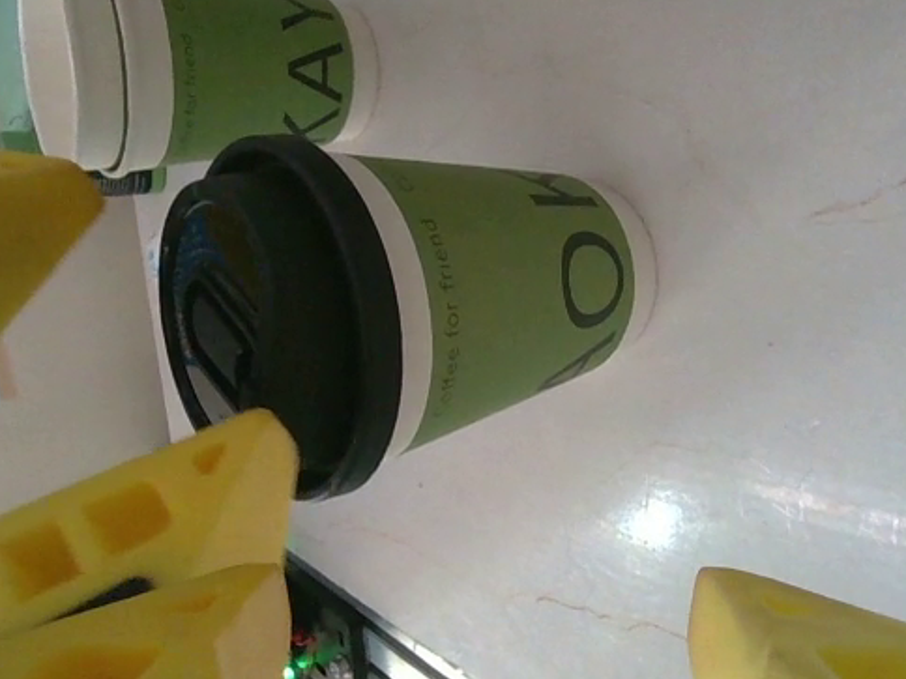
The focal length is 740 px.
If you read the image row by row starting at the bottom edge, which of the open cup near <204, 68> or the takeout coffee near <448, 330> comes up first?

The takeout coffee.

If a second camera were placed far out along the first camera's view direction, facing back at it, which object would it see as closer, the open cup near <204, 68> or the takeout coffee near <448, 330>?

The open cup.

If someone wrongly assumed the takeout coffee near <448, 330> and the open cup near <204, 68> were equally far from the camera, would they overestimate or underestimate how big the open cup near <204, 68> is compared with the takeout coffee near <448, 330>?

Underestimate.

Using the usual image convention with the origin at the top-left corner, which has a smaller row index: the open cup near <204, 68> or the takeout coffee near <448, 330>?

The open cup.

